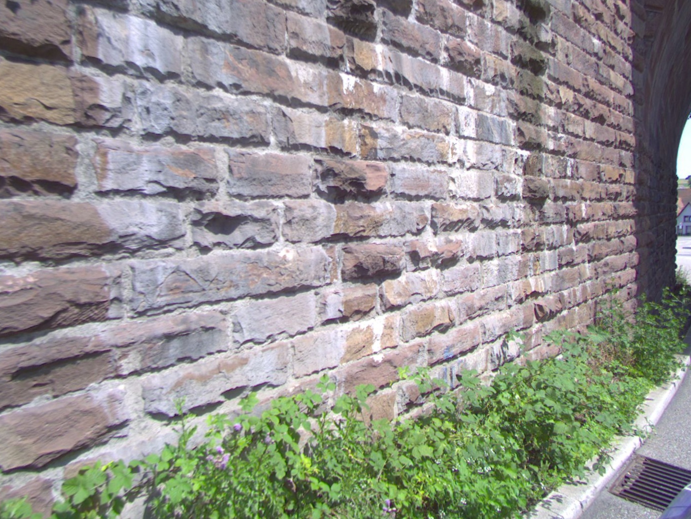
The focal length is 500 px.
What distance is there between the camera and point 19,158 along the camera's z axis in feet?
4.42

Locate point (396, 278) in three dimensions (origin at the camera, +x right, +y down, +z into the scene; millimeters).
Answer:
(284, 104, 2885)

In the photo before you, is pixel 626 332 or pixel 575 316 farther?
pixel 626 332

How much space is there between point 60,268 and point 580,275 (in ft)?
16.5

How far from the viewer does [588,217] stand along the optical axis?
5255 millimetres

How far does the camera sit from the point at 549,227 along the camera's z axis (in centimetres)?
452

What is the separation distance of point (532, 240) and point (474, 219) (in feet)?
3.42

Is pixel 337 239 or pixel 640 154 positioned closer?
pixel 337 239

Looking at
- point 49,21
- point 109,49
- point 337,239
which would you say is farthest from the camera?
point 337,239

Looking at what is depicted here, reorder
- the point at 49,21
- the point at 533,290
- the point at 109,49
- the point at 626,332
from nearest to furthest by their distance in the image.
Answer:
the point at 49,21, the point at 109,49, the point at 533,290, the point at 626,332

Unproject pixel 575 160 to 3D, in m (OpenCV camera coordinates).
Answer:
(2.19, -0.92, 4.93)

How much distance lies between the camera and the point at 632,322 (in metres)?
5.75

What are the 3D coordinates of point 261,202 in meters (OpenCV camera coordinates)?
(-0.36, -0.23, 2.08)

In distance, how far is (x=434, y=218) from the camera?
3135mm

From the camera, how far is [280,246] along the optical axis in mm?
2212

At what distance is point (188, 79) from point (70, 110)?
18.3 inches

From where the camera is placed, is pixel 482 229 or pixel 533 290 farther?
pixel 533 290

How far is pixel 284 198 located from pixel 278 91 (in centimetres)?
45

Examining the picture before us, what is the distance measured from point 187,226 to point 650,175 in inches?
289

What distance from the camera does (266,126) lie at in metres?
2.02

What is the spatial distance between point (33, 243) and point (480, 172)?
290cm

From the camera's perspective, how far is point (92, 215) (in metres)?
1.49

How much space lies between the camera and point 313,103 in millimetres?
2331
